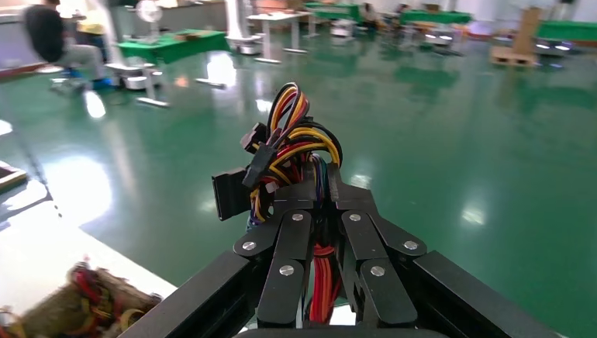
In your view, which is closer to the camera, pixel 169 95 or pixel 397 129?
pixel 397 129

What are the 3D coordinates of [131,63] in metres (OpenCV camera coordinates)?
(-2.057, -1.294, 4.132)

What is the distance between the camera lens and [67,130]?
10.956 feet

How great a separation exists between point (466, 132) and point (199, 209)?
2.417 meters

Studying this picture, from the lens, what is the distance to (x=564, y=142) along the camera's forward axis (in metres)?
2.843

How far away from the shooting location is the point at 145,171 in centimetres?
262.2

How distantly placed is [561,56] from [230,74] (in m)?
5.112

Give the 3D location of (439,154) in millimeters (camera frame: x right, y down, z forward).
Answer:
(1159, -118, 2766)

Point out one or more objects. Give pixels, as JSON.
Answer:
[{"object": "wires", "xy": [297, 134]}]

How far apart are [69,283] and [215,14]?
20.696 feet

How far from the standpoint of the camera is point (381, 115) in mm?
3464

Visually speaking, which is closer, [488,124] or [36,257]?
[36,257]

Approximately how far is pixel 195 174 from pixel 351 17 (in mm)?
5664

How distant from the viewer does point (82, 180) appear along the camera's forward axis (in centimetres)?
255.1

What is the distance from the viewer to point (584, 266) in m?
1.735

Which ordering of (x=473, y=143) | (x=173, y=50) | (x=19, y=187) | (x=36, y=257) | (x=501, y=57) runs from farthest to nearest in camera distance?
(x=501, y=57)
(x=173, y=50)
(x=473, y=143)
(x=19, y=187)
(x=36, y=257)

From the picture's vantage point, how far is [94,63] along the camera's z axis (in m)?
4.227

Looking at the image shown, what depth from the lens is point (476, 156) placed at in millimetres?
2707
